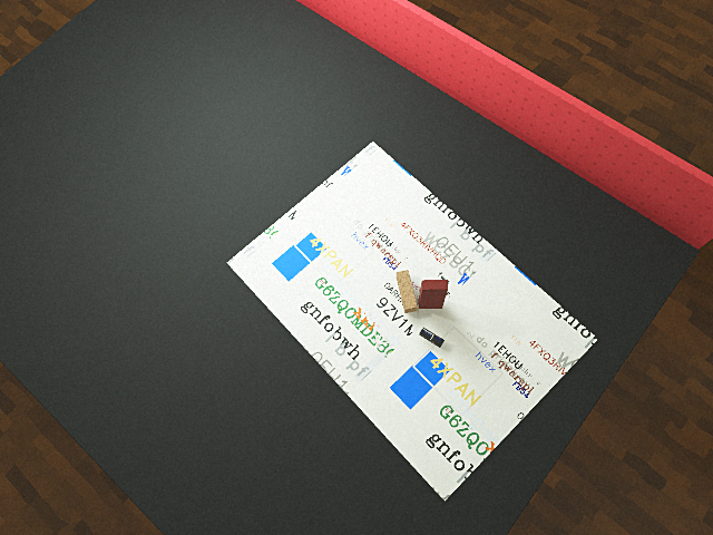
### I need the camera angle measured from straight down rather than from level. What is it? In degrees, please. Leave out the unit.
21

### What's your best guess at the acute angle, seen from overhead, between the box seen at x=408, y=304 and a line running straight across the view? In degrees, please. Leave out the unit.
79

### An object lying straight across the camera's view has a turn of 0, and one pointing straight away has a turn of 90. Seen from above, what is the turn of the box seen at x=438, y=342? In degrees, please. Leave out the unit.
34

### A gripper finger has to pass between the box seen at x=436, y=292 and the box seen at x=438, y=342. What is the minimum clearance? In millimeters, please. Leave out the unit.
44

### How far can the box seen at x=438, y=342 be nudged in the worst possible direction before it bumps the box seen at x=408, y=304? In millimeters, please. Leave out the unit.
40

